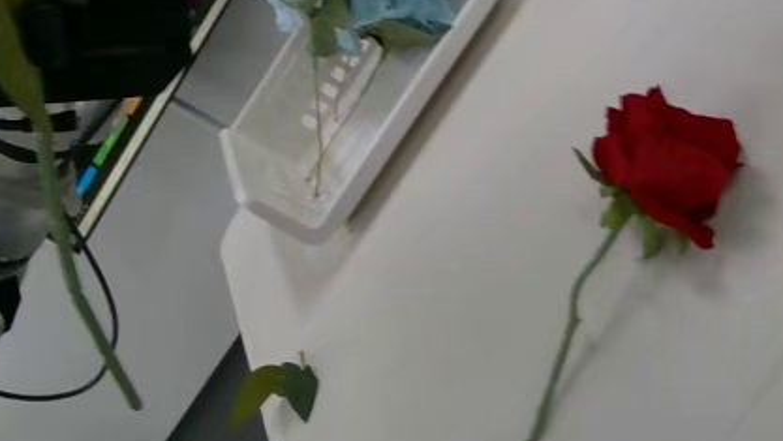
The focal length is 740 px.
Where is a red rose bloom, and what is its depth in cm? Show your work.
Pixel: (678, 169)
Endpoints: (607, 135), (725, 189)
Apparent span = √((725 − 607)² + (189 − 135)²) = 130 px
Actual span ≈ 6.5 cm
Distance = focal length × actual span ÷ apparent span = 740 × 6.5 ÷ 130 = 37.0 cm
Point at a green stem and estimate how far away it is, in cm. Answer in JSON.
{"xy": [543, 415], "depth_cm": 43.3}
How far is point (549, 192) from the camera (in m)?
0.540
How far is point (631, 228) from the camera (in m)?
0.453
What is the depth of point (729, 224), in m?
0.395
